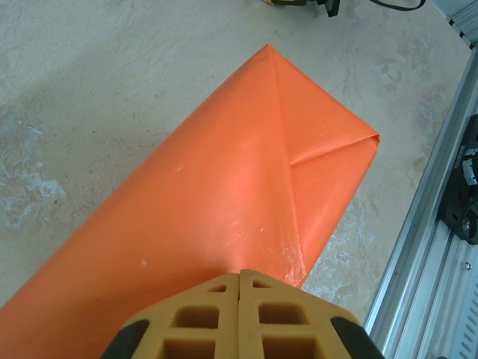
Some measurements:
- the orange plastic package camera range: 0.10 m.
